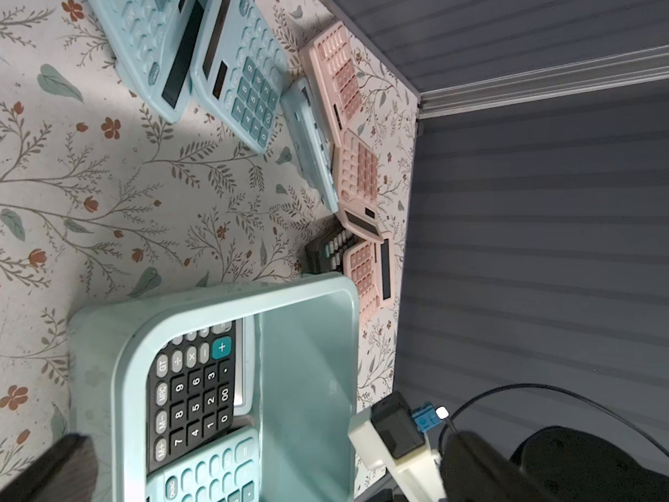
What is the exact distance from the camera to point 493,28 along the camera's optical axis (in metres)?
0.614

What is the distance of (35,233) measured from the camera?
8.92 inches

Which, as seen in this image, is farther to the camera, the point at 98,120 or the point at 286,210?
the point at 286,210

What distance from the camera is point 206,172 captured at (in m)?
0.351

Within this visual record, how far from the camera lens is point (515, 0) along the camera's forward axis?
21.72 inches

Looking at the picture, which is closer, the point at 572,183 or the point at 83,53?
the point at 83,53

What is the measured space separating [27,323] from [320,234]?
0.361 m

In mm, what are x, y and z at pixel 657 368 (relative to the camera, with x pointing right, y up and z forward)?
(462, -161, 655)

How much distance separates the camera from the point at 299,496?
1.203 ft

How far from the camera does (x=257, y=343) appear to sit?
0.375 meters

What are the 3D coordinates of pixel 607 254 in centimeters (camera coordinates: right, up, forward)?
(42.4, -0.4, 69.1)

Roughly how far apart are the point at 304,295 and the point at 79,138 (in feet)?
0.667

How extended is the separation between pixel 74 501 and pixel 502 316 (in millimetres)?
771

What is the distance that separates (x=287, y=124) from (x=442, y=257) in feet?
1.614

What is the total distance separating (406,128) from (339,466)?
569 mm

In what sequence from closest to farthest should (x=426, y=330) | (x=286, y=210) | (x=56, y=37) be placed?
1. (x=56, y=37)
2. (x=286, y=210)
3. (x=426, y=330)

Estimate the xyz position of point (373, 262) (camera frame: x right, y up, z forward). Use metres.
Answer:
(0.053, -0.016, 0.595)

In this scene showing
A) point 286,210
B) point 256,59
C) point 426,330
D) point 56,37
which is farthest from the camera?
point 426,330

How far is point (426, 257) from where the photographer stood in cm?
83.6

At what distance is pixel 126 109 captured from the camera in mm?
276

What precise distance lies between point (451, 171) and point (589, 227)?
24.4 cm

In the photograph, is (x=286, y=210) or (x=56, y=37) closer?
(x=56, y=37)

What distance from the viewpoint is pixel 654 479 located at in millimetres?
227
